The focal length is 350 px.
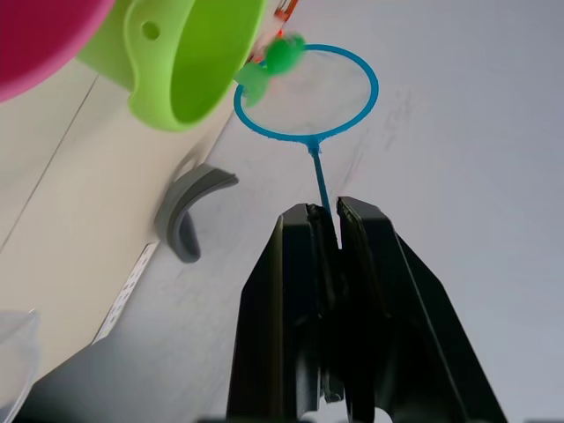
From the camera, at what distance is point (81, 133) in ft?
0.97

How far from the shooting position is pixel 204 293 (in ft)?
2.32

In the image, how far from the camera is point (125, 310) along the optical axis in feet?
2.33

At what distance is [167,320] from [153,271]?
0.345 feet

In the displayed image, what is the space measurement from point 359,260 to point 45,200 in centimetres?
32.6

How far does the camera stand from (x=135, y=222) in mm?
512

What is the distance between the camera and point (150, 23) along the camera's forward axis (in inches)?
5.67

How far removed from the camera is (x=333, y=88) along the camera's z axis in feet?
0.60

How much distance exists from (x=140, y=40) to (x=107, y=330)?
710 mm

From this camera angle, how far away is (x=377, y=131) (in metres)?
0.68

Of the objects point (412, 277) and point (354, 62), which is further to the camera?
point (354, 62)

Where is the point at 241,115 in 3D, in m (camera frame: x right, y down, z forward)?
(-0.020, -0.047, 0.173)

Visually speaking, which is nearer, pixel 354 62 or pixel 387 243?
pixel 387 243

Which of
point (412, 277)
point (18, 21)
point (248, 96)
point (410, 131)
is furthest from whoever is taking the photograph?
point (410, 131)

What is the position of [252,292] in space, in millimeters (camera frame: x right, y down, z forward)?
(-6, 16, 65)

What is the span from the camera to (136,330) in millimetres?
711

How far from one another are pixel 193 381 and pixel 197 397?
0.114 ft

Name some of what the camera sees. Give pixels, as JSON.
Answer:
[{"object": "net", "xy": [307, 92]}, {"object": "green toy fish", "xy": [275, 59]}]
